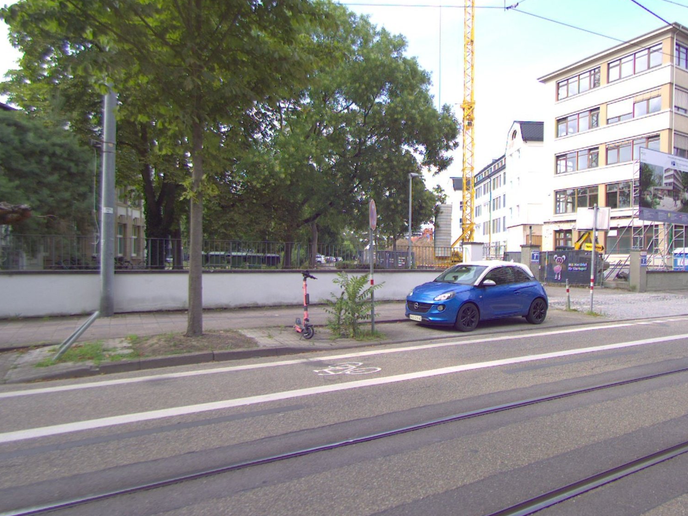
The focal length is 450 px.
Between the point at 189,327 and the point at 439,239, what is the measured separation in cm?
3887

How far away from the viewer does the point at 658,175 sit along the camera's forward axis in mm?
22344

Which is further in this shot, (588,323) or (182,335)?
(588,323)

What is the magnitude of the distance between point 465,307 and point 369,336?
2.50 metres

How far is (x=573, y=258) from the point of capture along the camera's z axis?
23.9 m

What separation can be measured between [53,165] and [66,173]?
0.41 meters

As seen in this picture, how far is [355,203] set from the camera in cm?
2708

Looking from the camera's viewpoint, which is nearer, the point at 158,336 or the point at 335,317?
the point at 158,336

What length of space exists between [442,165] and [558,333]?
16.0 meters

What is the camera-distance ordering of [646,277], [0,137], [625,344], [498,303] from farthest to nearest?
[646,277]
[0,137]
[498,303]
[625,344]

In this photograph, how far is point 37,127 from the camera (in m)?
15.6

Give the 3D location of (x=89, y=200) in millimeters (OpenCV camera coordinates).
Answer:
(-8291, -1814, 15486)

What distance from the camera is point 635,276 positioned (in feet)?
67.4

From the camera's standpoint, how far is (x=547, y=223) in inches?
1915

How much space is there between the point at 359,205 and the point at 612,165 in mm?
29444

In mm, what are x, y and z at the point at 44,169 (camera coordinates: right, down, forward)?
(-9510, -2717, 15225)

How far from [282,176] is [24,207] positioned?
8.73m

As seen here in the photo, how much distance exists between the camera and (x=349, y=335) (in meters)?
8.76

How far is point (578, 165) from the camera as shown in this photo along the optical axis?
1815 inches

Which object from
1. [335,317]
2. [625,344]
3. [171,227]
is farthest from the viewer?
[171,227]

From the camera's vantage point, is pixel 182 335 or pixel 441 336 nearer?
pixel 182 335

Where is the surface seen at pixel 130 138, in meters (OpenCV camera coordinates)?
(-8.18, -4.42, 18.09)

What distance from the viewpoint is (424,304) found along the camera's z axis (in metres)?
9.82
